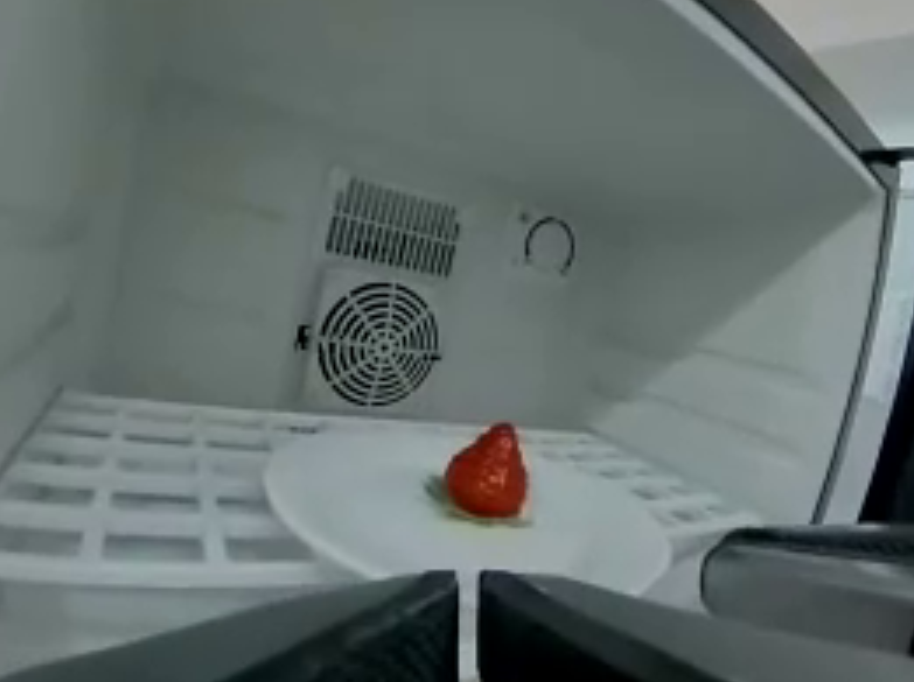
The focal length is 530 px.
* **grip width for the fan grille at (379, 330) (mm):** 78
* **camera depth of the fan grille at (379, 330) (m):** 0.318
